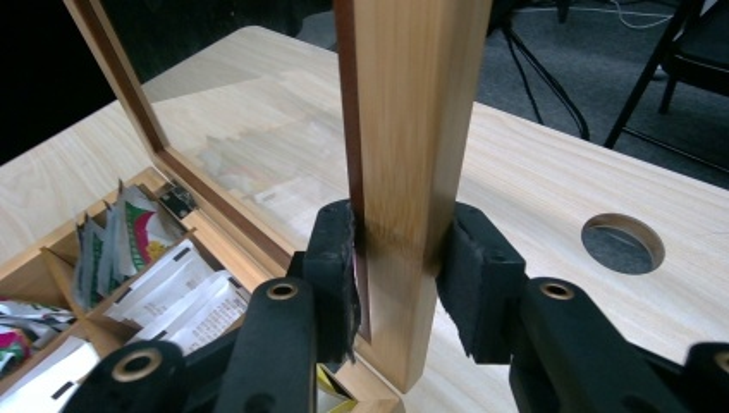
[request] Compare the depth of the point at column 423, row 181 and the point at column 140, row 379. Which is farther? Tell me briefly.
[reply] The point at column 423, row 181, I'd say.
[request] how far apart the point at column 275, row 241 and the point at column 361, row 209
(in centimetres) Round it. Tell me briefly.
[reply] ~10 cm
[request] Which is further into the scene, the point at column 143, row 174 or the point at column 184, row 264? Tell me briefly.
[reply] Probably the point at column 143, row 174.
[request] I'm wondering how far the point at column 184, row 264 is from the point at column 423, row 181. (in centimetres) Round it. Tell me briefly.
[reply] The distance is about 19 cm.
[request] closest to cam between the point at column 275, row 241 and the point at column 403, row 116? Tell me briefly.
[reply] The point at column 403, row 116, it seems.
[request] What distance separates the point at column 361, row 209 from the camera in centimetres? Round it. Tell me briefly.
[reply] Depth: 9 cm.
[request] What's the straight distance from the point at column 403, row 116 over to the point at column 140, row 379 in centimetres? Round it. Tell me briefly.
[reply] About 6 cm apart.
